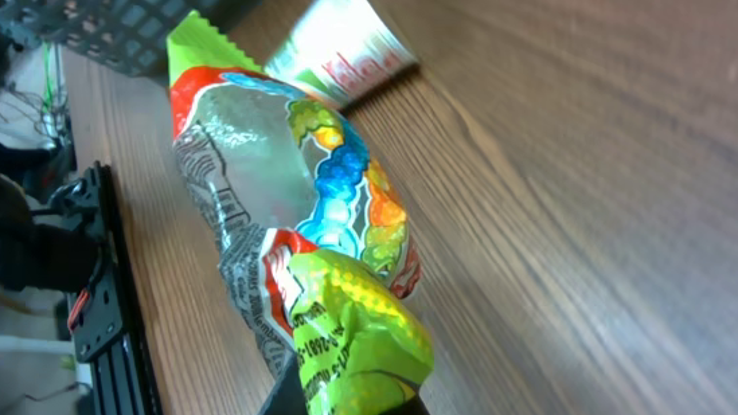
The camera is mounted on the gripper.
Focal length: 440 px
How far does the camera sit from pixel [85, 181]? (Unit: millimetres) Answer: Close to 524mm.
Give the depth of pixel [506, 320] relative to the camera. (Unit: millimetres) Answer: It's about 279mm away.
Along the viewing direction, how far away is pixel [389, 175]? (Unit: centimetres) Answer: Roughly 35.4cm.
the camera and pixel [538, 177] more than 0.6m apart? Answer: No.
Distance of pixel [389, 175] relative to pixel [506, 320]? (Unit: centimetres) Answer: Roughly 14.1cm in a straight line.
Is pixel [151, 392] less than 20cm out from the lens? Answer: No.
